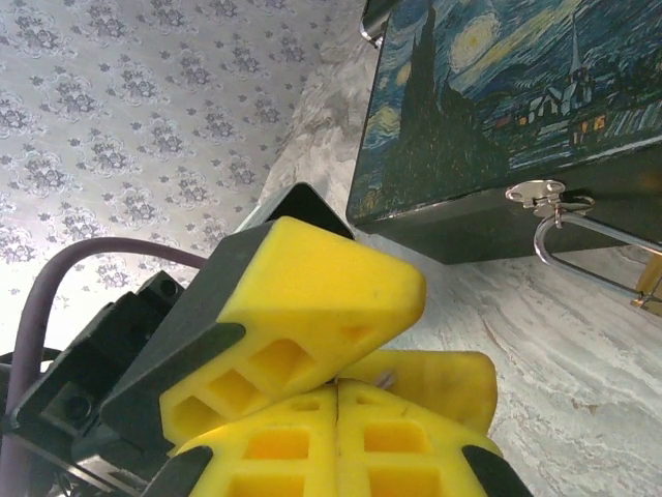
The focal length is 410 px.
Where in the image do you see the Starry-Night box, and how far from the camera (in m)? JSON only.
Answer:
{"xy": [486, 93], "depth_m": 0.187}

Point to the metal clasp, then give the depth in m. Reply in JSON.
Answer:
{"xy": [537, 193], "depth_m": 0.158}

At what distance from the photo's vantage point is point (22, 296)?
58.3 cm

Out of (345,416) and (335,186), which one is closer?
(345,416)

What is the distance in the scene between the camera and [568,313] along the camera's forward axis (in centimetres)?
20.8

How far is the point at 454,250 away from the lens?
0.829 feet

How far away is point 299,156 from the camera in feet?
1.918

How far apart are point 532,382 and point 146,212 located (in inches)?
23.51

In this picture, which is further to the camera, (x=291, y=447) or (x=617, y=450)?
(x=617, y=450)

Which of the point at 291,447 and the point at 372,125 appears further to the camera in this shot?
the point at 372,125

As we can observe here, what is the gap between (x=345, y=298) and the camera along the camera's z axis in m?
0.077

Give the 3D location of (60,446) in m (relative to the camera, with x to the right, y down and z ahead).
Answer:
(-0.069, 0.050, 0.102)

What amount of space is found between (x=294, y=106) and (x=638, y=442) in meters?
0.674

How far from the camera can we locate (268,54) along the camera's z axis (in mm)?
679

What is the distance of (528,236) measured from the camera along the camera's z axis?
209 millimetres

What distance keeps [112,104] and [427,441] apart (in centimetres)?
67.0

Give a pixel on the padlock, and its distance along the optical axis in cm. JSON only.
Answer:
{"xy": [539, 246], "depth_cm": 16.9}

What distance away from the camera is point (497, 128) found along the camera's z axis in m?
0.174

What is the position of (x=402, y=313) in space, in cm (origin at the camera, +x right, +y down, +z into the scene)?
(1.3, 1.2, 7.6)
